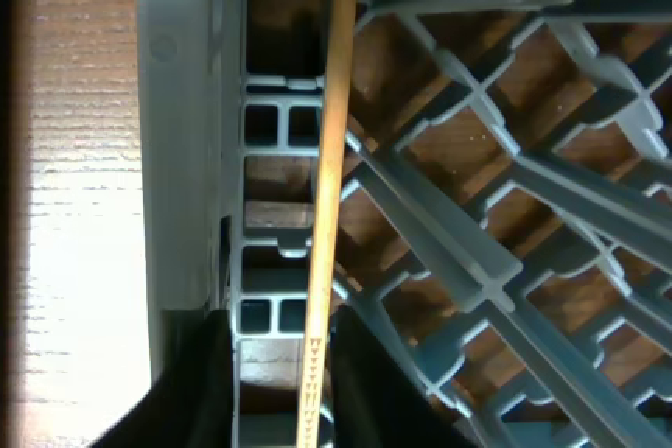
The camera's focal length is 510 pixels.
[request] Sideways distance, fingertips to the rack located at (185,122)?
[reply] 0.5 inches left
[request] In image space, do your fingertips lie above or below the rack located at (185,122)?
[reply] below
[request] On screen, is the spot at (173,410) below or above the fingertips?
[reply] below
